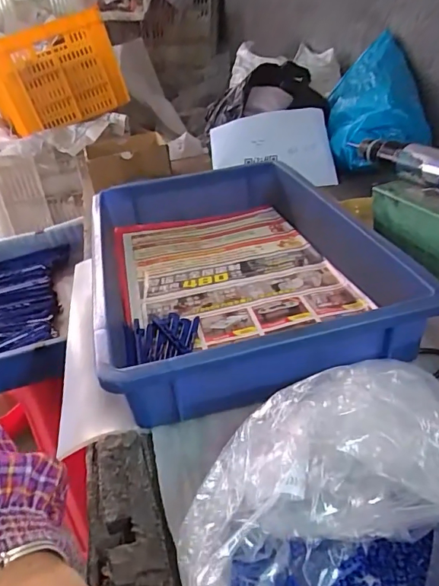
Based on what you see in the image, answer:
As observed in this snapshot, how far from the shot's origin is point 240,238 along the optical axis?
2.182 feet

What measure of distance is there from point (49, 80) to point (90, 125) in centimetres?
15.4

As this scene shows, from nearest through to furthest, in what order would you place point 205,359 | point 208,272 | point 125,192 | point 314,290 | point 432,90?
point 205,359, point 314,290, point 208,272, point 125,192, point 432,90

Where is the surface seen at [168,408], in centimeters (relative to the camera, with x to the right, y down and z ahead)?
(-4.2, 9.4, 38.1)

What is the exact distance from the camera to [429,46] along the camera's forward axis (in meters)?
0.820

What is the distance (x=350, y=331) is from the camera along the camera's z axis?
0.370m

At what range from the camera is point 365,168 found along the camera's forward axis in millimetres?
794

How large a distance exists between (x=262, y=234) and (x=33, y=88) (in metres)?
0.923

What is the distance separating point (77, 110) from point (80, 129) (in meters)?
0.086

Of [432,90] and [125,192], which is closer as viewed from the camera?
[125,192]

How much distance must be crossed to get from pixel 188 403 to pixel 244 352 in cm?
7.0

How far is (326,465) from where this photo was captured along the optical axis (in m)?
0.285

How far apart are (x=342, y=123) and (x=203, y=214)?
314 millimetres

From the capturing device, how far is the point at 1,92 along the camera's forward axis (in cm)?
130.0

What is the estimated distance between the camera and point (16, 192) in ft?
4.284

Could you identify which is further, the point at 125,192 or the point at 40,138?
the point at 40,138

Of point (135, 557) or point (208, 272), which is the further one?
point (208, 272)

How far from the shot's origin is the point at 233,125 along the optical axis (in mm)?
865

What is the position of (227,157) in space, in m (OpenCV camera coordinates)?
(0.014, -0.257, 0.892)

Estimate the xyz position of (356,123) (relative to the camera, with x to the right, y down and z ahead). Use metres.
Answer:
(0.230, -0.285, 0.800)

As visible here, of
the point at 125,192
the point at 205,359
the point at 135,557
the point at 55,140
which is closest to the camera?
the point at 135,557

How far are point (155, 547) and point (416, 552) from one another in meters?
0.162

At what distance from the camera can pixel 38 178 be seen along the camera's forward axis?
1273 millimetres
